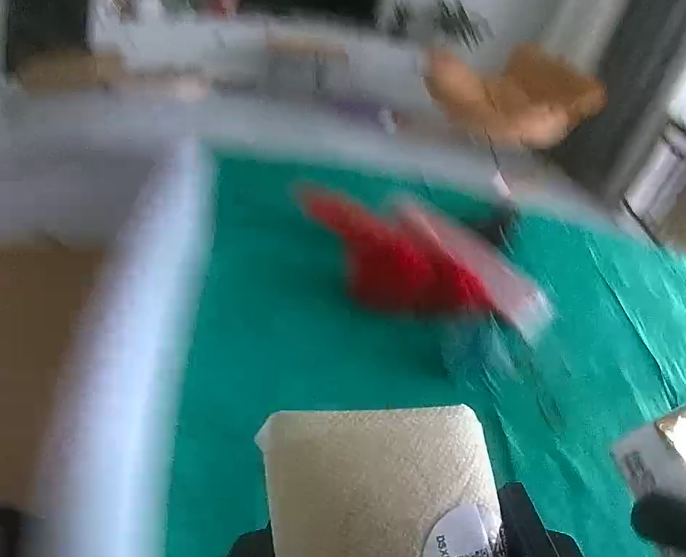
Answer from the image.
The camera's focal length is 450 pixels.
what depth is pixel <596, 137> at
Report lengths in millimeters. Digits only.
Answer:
2337
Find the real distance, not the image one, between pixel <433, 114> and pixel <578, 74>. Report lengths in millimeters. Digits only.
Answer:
921
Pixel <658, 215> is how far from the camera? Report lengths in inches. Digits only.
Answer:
80.9
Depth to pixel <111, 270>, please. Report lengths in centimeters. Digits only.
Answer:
36.4
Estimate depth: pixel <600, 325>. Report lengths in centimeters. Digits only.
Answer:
44.5
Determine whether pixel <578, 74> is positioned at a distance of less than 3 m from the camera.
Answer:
Yes
